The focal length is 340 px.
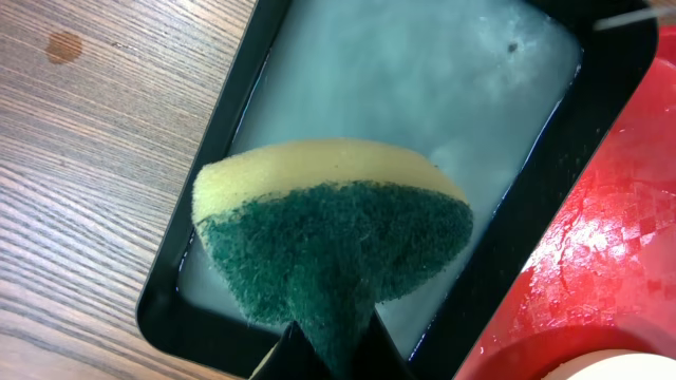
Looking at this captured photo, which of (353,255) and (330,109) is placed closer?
(353,255)

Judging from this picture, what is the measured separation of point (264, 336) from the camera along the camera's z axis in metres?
0.23

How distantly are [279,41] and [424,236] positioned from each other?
6.04 inches

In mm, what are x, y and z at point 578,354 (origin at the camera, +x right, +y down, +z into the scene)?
(184, 125, 260)

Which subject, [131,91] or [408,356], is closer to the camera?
[131,91]

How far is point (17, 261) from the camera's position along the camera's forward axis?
0.21 meters

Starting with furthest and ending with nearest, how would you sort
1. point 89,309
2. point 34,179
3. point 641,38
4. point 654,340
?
point 654,340 > point 89,309 > point 34,179 > point 641,38

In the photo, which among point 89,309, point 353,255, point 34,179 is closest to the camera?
point 353,255

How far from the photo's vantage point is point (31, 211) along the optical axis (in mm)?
201

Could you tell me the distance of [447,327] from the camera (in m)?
0.22

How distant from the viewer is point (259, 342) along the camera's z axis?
0.736 feet

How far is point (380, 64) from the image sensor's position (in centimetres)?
19.7

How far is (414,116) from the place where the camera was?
0.21 meters

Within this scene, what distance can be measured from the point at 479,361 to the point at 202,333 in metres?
0.20

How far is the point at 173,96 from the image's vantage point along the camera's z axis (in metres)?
0.19

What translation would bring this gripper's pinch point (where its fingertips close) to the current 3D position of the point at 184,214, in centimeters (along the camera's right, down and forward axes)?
(-8.1, -2.1, 8.6)

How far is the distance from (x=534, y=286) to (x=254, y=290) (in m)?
0.23

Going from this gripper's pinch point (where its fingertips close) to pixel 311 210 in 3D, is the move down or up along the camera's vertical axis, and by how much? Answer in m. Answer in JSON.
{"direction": "up", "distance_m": 0.030}

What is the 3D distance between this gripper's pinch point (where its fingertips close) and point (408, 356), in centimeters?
17.6

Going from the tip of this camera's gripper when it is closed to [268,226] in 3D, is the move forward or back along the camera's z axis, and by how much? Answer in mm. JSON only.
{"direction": "back", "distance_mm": 26}

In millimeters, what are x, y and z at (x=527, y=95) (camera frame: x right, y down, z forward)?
(115, -58, 208)

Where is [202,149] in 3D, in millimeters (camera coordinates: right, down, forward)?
(-65, -20, 163)

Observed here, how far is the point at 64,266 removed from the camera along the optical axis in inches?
8.27

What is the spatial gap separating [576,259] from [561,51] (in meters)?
0.14

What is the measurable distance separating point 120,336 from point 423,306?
203mm

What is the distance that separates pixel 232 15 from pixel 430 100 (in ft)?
0.40
